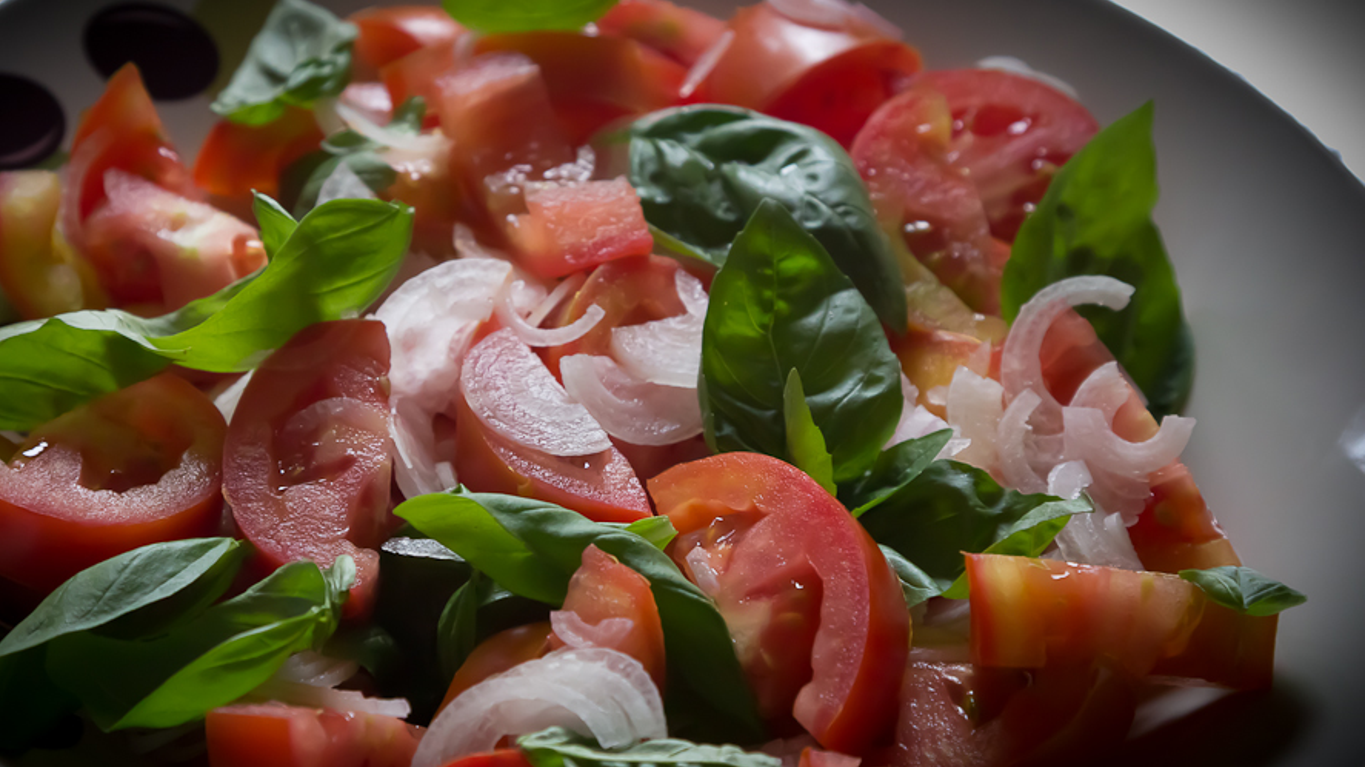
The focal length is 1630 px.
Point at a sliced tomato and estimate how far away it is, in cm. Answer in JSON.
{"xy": [316, 453], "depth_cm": 26.9}
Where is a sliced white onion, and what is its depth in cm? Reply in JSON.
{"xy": [543, 704], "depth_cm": 23.0}
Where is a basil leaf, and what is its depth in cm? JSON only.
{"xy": [185, 334], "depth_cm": 26.5}
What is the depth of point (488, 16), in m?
0.337
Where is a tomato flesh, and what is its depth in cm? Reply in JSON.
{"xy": [794, 592], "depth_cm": 25.0}
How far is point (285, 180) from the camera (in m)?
0.343
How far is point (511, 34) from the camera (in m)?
0.344
